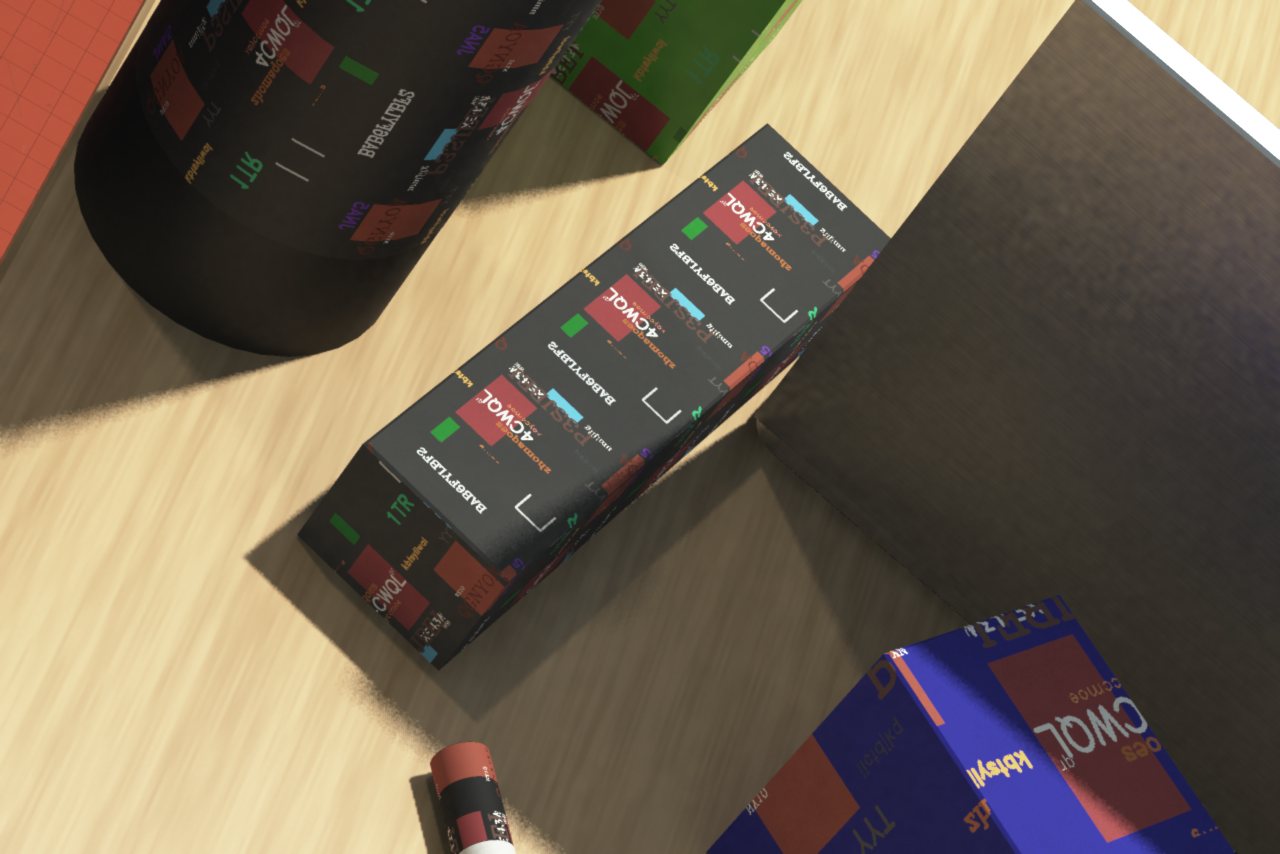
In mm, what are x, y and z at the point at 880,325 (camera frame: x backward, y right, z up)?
(-1177, 59, 25)

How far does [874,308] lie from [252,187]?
0.512 feet

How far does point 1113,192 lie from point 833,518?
0.596 ft

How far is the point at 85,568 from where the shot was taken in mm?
1114

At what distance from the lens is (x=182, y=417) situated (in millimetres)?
1156

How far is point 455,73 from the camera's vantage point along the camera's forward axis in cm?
110.6

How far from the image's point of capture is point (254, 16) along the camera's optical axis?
111.3 centimetres

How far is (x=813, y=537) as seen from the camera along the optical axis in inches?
48.58

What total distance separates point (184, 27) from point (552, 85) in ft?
0.58

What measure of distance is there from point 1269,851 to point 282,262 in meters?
0.30

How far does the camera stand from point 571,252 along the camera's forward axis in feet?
4.12

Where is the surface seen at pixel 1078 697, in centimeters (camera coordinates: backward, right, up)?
(-110.8, 10.1, -6.3)

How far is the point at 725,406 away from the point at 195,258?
145 millimetres

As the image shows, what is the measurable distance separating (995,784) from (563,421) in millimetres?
151

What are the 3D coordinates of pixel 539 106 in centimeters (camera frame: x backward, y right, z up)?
(-128.3, -2.7, 8.6)

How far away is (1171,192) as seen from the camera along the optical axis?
1.07 meters

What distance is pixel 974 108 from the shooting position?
137.0 cm

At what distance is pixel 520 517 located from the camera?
113.3cm
